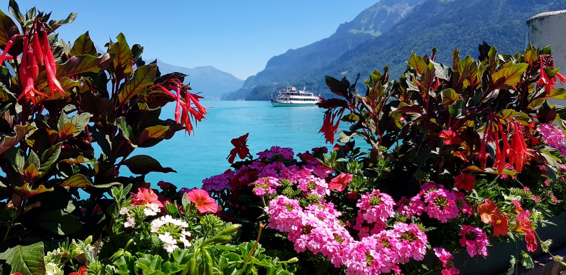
The pink flower petal cluster at [373, 212] is how far from the serrated leaf at [145, 165]? About 317 mm, straight-line.
The surface at [386, 204] is how far from the surface at [249, 207]? About 194 mm, straight-line.
The surface at [312, 192] is how far from the surface at [108, 155]? About 279 mm, straight-line.
Can you tell how far the surface at [386, 204] is from the camera? 541 mm or so.
For this image, determine the depth of the surface at [249, 207]. It's roughly 583 mm from the lens.
